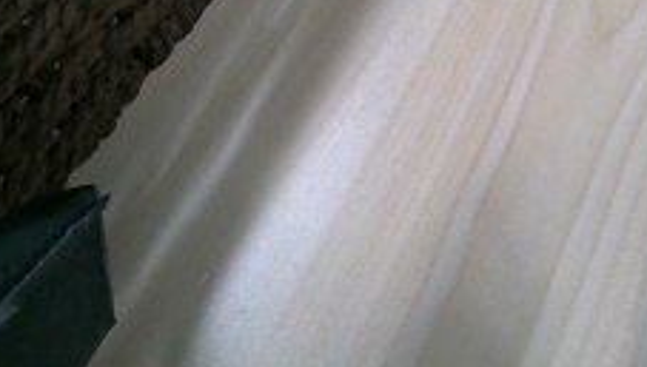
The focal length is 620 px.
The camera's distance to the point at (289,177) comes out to 13 centimetres.
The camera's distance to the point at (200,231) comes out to 13 centimetres.
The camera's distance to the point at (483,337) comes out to 12 centimetres.
